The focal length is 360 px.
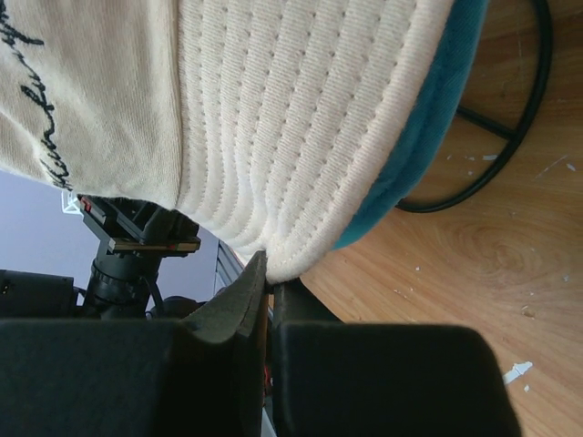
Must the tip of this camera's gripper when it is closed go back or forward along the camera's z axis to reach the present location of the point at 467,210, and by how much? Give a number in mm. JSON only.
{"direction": "forward", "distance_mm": 40}

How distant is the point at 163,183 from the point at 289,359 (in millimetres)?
116

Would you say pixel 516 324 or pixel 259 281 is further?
pixel 516 324

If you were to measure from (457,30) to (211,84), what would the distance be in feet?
0.224

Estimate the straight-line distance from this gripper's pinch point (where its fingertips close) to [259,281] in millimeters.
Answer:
40

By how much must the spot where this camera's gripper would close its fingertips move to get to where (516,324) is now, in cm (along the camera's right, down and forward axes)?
(11.1, 3.0, 1.2)

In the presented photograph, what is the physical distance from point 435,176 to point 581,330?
10.3cm

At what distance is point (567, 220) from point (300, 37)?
13.4 centimetres

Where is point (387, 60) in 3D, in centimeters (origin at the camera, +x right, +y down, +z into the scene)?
(2.2, -3.4, 7.8)

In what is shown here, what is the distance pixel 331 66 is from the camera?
8.3cm

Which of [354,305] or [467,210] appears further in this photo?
[354,305]

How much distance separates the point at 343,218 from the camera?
100 millimetres

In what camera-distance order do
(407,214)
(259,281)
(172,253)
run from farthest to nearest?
(172,253) > (407,214) > (259,281)

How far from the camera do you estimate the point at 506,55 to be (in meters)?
0.171

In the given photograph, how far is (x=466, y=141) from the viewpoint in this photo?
0.626 ft

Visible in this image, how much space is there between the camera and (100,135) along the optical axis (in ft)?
0.396

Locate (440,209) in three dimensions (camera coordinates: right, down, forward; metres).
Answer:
(0.088, -0.004, 0.204)

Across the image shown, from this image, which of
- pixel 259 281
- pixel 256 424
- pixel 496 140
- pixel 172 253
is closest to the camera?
pixel 256 424

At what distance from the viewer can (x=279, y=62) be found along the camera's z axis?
89 millimetres

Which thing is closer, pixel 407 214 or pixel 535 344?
pixel 535 344

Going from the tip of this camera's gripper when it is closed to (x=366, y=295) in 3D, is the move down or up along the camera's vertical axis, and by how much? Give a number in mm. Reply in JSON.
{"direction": "down", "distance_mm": 40}

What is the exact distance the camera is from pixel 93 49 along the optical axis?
10.4cm

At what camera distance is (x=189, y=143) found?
122mm

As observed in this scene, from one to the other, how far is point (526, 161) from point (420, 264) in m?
0.085

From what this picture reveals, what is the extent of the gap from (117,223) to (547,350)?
311 millimetres

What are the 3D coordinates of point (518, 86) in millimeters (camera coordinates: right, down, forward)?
(108, -61, 164)

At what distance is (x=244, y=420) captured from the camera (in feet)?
0.225
